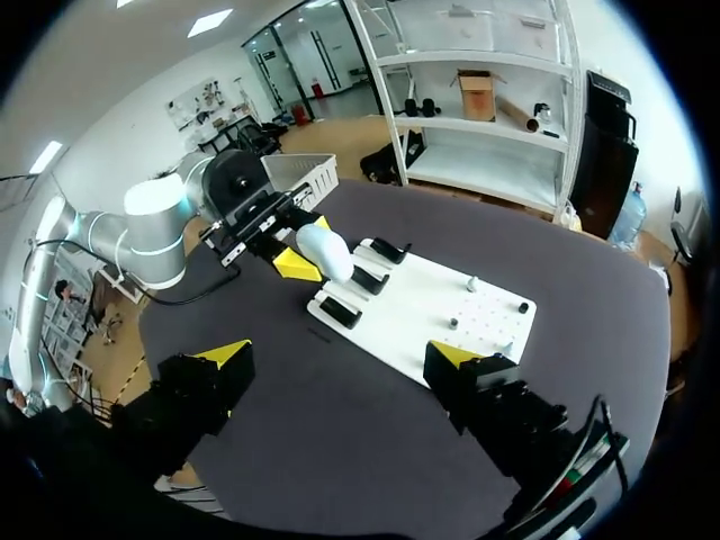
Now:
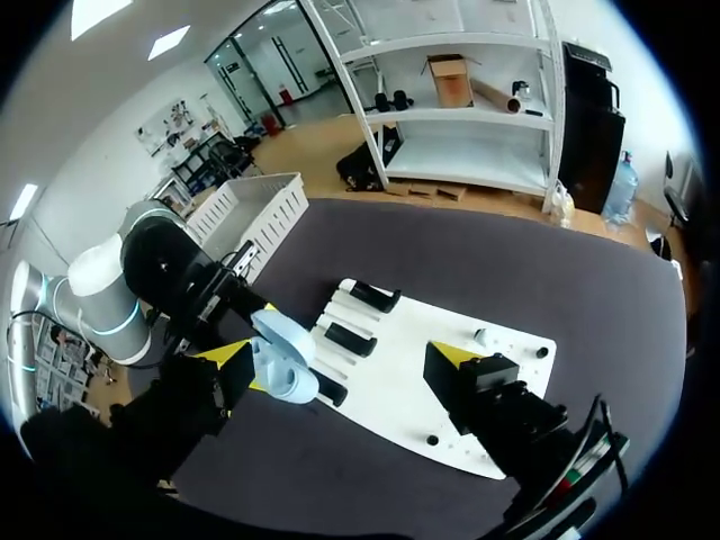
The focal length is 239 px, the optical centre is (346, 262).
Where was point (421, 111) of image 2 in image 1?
[446, 120]
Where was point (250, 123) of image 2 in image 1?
[280, 111]
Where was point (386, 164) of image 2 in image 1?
[408, 166]
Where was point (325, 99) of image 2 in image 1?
[356, 98]
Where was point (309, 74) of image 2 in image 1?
[343, 72]
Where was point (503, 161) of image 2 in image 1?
[518, 177]
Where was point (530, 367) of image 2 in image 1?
[512, 318]
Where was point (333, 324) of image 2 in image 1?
[355, 266]
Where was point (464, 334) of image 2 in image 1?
[459, 285]
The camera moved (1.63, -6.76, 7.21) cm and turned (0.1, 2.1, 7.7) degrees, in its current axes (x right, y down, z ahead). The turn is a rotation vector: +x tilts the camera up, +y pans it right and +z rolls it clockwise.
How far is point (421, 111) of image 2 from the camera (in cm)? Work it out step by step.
Same point in image 1: (446, 120)
Lens distortion: too large to triangulate
Depth by eye ≈ 104.2 cm
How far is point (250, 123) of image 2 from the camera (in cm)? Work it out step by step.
Same point in image 1: (280, 111)
Lens distortion: too large to triangulate
Depth by eye ≈ 383.7 cm
